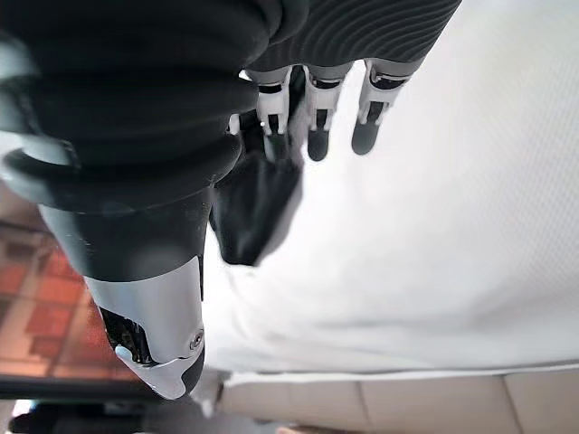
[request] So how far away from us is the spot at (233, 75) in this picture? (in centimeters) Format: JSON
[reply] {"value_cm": 6.1}
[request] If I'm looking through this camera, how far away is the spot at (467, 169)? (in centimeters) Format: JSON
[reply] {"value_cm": 22.8}
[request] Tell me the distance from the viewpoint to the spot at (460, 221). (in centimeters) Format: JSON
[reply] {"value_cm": 23.7}
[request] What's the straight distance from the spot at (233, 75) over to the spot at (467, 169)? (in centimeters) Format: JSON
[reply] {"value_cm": 23.2}
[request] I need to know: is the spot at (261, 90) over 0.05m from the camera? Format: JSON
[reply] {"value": true}
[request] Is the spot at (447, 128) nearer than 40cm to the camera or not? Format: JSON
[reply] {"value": true}
